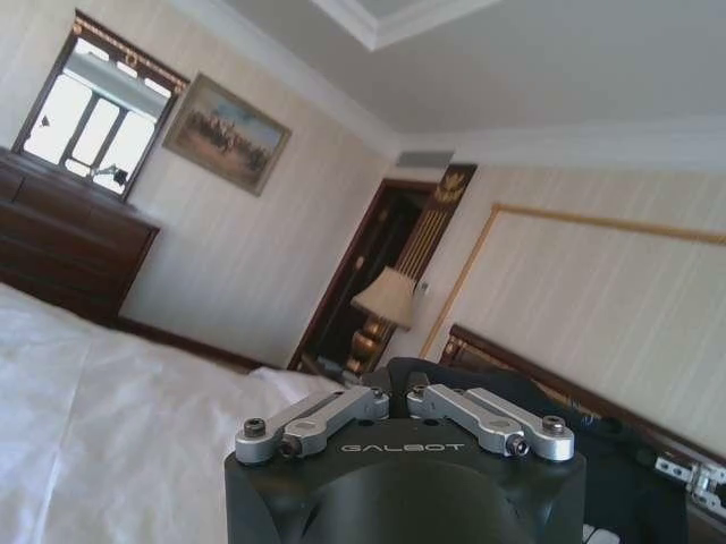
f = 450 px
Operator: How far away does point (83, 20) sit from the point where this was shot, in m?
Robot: 2.805
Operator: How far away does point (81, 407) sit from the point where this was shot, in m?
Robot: 1.023
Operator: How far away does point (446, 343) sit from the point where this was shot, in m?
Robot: 2.709
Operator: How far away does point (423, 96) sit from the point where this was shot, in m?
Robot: 3.129
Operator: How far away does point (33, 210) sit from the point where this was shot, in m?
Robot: 2.582
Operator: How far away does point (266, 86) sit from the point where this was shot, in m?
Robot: 3.495
